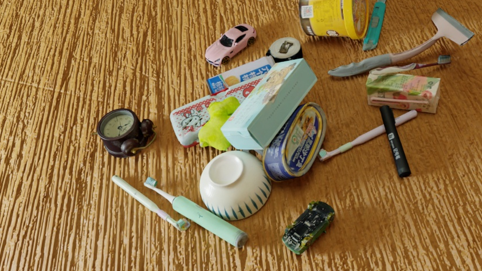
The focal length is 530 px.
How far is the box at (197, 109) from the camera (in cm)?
94.4
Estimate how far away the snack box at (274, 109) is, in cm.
87.0
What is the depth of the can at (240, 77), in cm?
100.2
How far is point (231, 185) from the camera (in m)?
0.813
